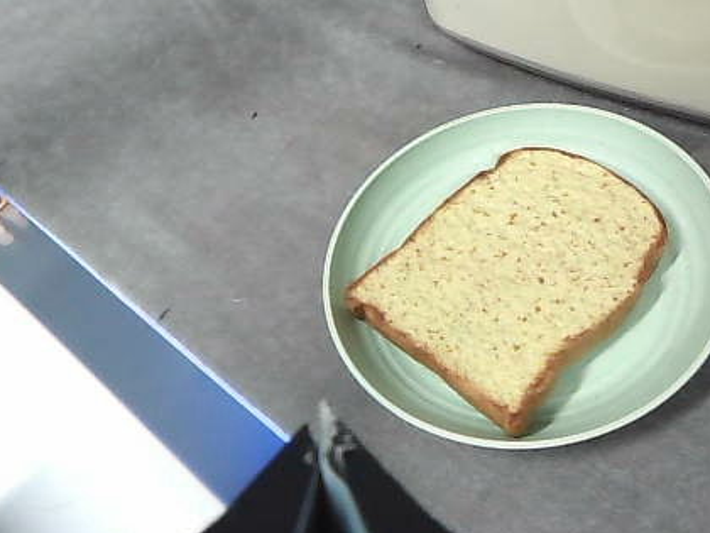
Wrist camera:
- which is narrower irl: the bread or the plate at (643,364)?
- The bread.
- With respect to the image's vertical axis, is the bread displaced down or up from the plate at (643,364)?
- Up.
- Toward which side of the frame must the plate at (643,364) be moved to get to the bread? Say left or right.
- Left.
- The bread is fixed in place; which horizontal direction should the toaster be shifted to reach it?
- Left.
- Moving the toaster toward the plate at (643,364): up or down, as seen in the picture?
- Down.
